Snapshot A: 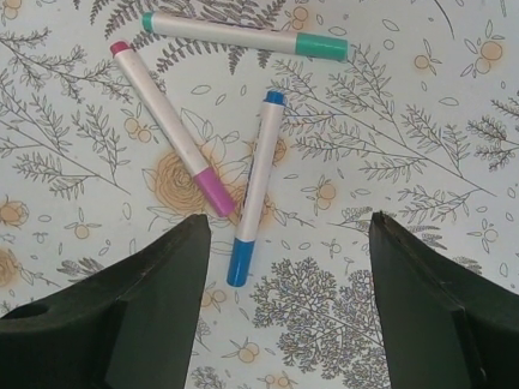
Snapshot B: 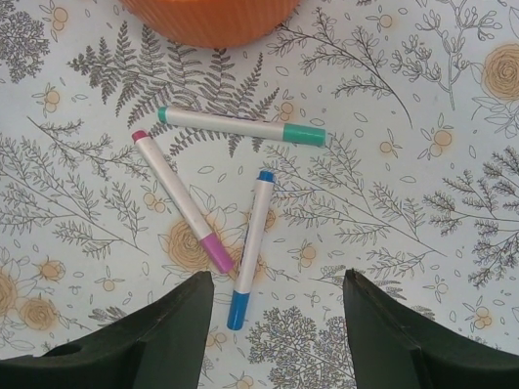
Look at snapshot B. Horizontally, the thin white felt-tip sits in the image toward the left.
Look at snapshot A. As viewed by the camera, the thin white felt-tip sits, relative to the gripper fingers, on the left.
